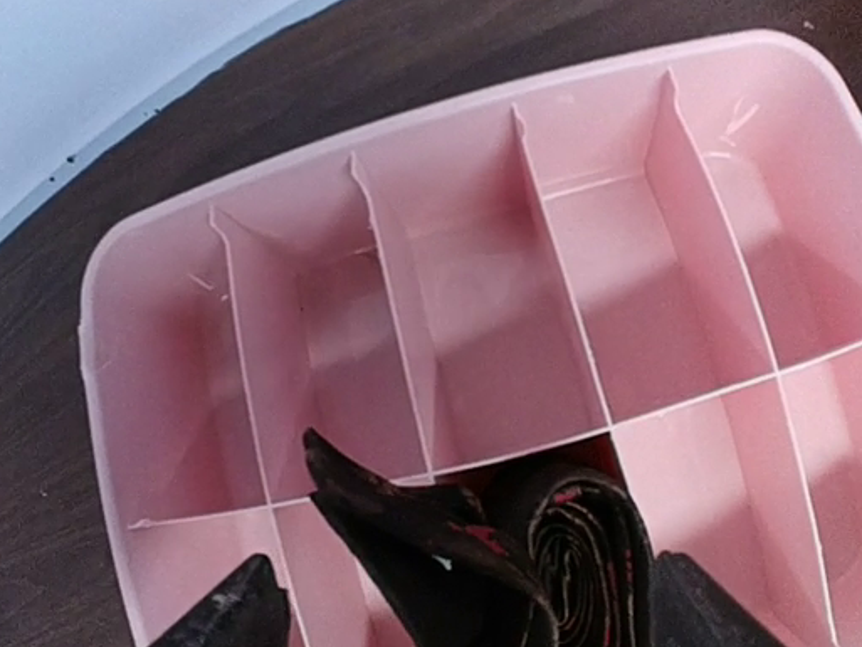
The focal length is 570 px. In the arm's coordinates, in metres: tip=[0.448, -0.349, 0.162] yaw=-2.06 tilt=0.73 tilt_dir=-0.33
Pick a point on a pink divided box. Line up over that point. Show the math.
Pink divided box: pixel (649, 259)
Going straight down, the gripper lands at: (489, 552)
Error right in the picture ≈ 0.063 m
Error up in the picture ≈ 0.108 m
Picture right, in the arm's axes = (cos(yaw), sin(yaw)) = (cos(-2.06), sin(-2.06)) = (-0.470, -0.883)
Picture up, in the arm's axes = (-sin(yaw), cos(yaw)) = (0.883, -0.470)
Move = error right · picture right + error up · picture up = 0.063 · (-0.470, -0.883) + 0.108 · (0.883, -0.470) = (0.066, -0.106) m
Target = tip + move = (0.448, -0.349) + (0.066, -0.106) = (0.514, -0.455) m
Length of the move = √(0.066² + (-0.106)²) = 0.125 m
Lined up before the move (within 0.02 m)? 0.125 ≥ 0.02, so no
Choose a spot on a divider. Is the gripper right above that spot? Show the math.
Divider: pixel (637, 226)
Going straight down, the gripper lands at: (489, 552)
Error right in the picture ≈ 0.059 m
Error up in the picture ≈ 0.124 m
Picture right, in the arm's axes = (cos(yaw), sin(yaw)) = (cos(-2.06), sin(-2.06)) = (-0.470, -0.883)
Picture up, in the arm's axes = (-sin(yaw), cos(yaw)) = (0.883, -0.470)
Move = error right · picture right + error up · picture up = 0.059 · (-0.470, -0.883) + 0.124 · (0.883, -0.470) = (0.082, -0.110) m
Target = tip + move = (0.448, -0.349) + (0.082, -0.110) = (0.530, -0.459) m
Length of the move = √(0.082² + (-0.110)²) = 0.137 m
Lined up (within 0.02 m)? 0.137 ≥ 0.02, so no
